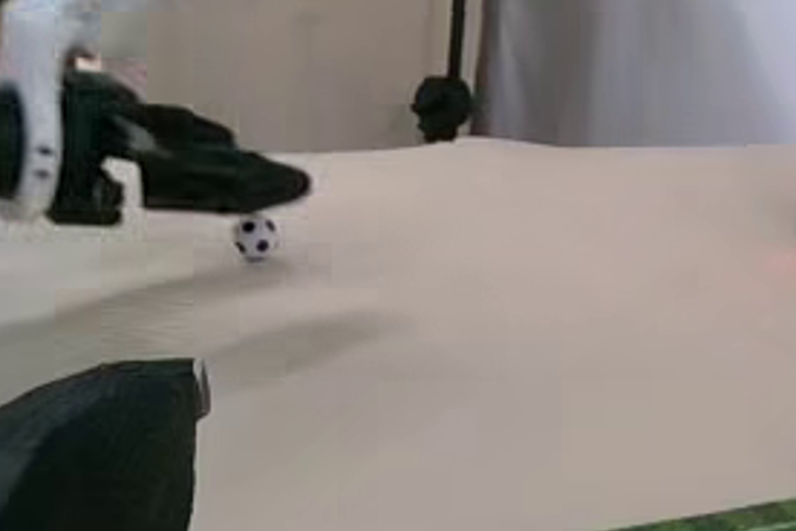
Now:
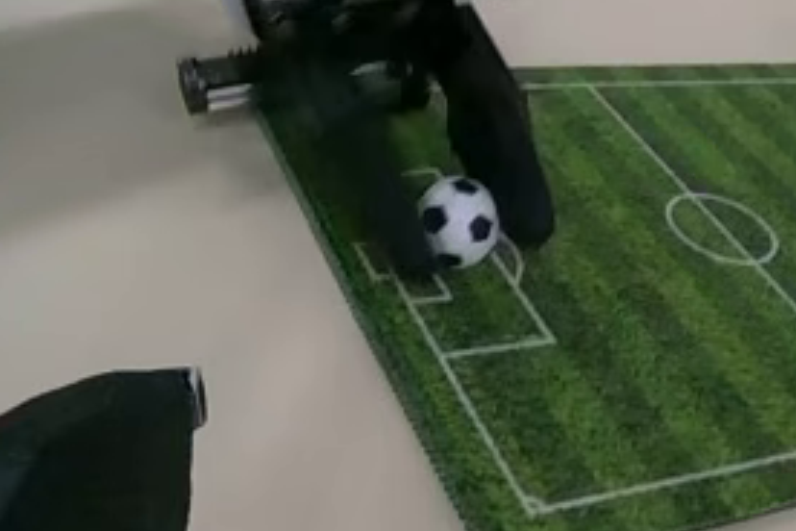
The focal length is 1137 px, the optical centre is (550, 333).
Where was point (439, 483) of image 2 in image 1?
out of view
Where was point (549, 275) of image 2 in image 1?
out of view
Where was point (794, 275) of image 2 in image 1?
out of view
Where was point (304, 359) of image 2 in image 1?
out of view
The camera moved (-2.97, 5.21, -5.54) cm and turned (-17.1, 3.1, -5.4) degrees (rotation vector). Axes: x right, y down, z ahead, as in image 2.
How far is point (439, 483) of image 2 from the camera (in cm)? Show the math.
Same point in image 1: out of view, so can't triangulate
Estimated depth ≈ 23.0 cm
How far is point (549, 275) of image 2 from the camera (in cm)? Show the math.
Same point in image 1: out of view, so can't triangulate
Estimated depth ≈ 29.2 cm
